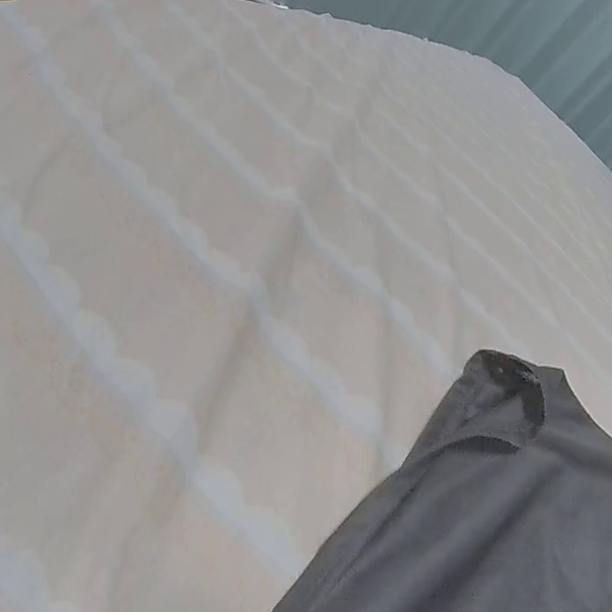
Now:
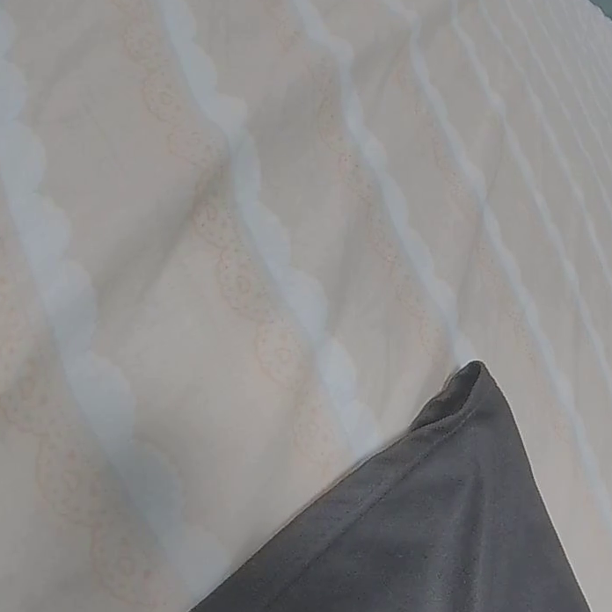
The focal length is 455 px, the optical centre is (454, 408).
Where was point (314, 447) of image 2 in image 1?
[406, 353]
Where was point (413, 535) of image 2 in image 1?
[482, 394]
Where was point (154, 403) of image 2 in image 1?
[314, 336]
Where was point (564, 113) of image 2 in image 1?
[474, 141]
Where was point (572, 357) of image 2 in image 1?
[546, 294]
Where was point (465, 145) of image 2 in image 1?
[419, 181]
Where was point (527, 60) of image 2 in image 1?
[432, 114]
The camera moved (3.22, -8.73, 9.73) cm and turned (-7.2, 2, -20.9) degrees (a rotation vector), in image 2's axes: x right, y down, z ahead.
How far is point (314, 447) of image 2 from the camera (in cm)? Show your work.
Same point in image 1: (406, 353)
Lens distortion: small
With the camera's turn undone = (406, 353) rotated by (7.2, -2, 20.9) degrees = (423, 278)
Parallax in y = 278 - 447 = -169 px
Pixels from centre = 278 - 408 = -130 px
Depth = (focal length * move down - pixels from centre * move ahead) / parallax = (455 * (-8.73) - (-130) * 9.73) / (-169) = (-3972.15 - (-1264.9)) / (-169) = -2707.25 / (-169) = 16.0 cm
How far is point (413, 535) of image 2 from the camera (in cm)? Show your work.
Same point in image 1: (482, 394)
Lens distortion: small
With the camera's turn undone = (482, 394) rotated by (7.2, -2, 20.9) degrees = (480, 346)
Parallax in y = 346 - 535 = -189 px
Pixels from centre = 346 - 408 = -62 px
Depth = (focal length * move down - pixels from centre * move ahead) / parallax = (455 * (-8.73) - (-62) * 9.73) / (-189) = (-3972.15 - (-603.26)) / (-189) = -3368.89 / (-189) = 17.8 cm
